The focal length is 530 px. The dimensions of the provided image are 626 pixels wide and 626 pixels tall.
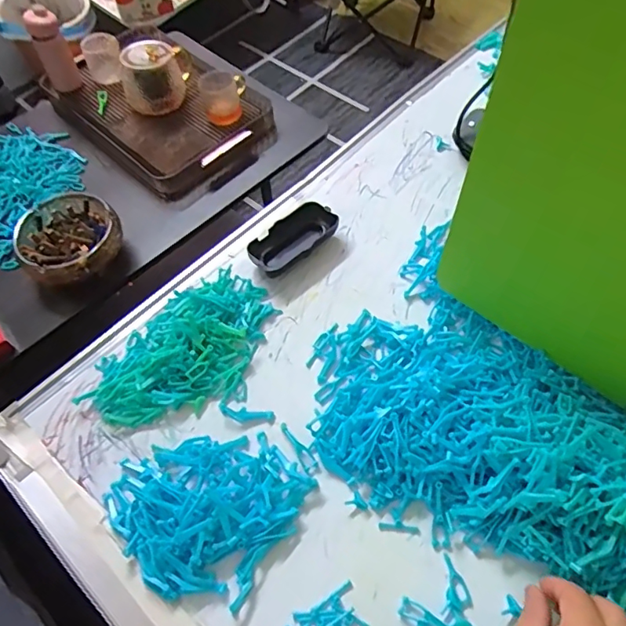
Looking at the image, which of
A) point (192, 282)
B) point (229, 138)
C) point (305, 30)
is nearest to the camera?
point (192, 282)

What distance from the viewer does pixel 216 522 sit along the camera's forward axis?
1.432 ft

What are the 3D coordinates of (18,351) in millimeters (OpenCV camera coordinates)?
(-393, 51, 703)

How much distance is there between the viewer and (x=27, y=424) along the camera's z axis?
50.8 centimetres

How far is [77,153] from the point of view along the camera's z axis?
34.09 inches

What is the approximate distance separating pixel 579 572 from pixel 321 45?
169.5 centimetres

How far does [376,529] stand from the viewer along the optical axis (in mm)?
447

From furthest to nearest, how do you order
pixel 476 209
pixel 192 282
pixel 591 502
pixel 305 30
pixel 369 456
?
pixel 305 30 > pixel 192 282 > pixel 476 209 > pixel 369 456 > pixel 591 502

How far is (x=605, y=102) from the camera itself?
532mm

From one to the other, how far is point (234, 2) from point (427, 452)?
1551 millimetres

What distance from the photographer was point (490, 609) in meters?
0.41

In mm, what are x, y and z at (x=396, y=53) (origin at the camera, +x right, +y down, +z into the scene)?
(261, -810, 1648)

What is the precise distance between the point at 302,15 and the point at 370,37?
0.23m

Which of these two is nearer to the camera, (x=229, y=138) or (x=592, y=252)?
(x=592, y=252)

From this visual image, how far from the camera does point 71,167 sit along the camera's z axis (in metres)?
0.86

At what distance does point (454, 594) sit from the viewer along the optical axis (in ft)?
1.37

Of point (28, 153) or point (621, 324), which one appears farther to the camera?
point (28, 153)

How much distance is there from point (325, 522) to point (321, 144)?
2.158 ft

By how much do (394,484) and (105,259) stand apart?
0.50 meters

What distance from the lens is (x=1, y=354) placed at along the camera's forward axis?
0.70 metres

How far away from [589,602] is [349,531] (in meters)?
0.18

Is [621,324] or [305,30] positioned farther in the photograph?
[305,30]

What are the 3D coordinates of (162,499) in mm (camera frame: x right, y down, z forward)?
(-128, 159, 450)
